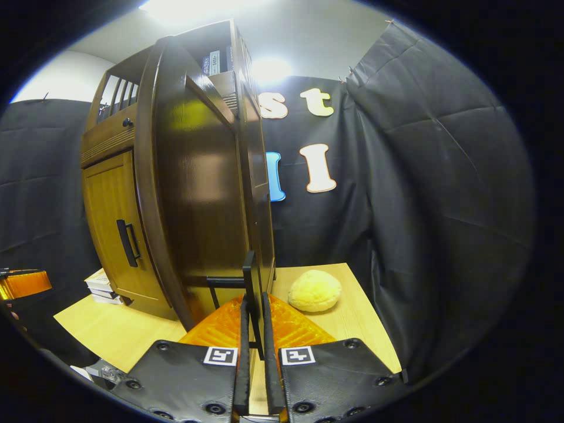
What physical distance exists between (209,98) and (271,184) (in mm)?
827

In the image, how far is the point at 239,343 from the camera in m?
0.07

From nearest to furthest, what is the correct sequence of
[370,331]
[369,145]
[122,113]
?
1. [122,113]
2. [370,331]
3. [369,145]

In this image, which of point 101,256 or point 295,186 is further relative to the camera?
point 295,186

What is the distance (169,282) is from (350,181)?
103.6 cm

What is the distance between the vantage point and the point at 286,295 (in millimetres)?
588

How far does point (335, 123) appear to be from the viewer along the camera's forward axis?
0.96 meters

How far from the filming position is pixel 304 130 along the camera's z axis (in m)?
0.97

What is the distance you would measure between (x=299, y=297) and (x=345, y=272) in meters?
0.32

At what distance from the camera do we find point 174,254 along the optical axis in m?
0.09

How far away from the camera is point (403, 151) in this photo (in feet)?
2.06

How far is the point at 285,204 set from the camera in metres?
1.01

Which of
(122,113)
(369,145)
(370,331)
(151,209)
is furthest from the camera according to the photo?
(369,145)

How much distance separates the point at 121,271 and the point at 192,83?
596 mm

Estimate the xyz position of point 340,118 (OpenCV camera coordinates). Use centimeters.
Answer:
(36.8, -61.8, 95.7)

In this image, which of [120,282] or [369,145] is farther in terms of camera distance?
[369,145]

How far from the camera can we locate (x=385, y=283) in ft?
2.52

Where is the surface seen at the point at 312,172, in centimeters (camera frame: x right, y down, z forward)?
(17.2, -24.0, 99.5)

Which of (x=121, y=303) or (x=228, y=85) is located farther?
(x=121, y=303)

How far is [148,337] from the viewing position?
31.1 centimetres

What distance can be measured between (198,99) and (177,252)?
0.14 meters

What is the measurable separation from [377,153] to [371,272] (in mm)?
690

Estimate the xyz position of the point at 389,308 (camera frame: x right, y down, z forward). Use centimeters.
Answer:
(55.0, 51.9, 69.5)
